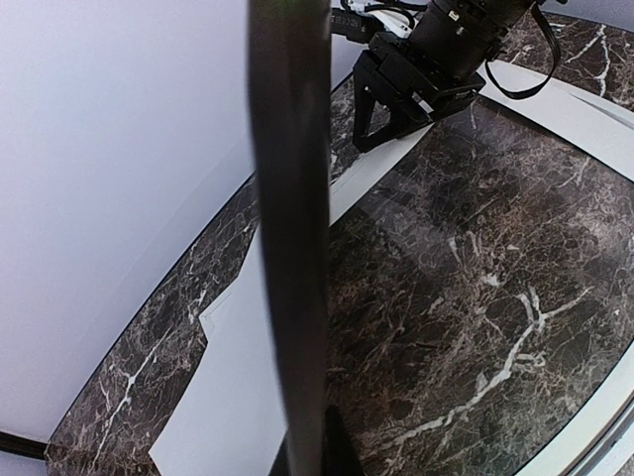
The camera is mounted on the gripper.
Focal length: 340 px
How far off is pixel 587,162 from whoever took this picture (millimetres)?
216 mm
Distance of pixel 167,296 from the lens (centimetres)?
42.0 cm
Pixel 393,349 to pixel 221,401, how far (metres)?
0.175 m
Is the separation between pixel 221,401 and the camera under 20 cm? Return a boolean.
False
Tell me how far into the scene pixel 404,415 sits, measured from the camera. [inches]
8.3 in
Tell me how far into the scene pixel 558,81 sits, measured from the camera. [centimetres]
26.0 cm
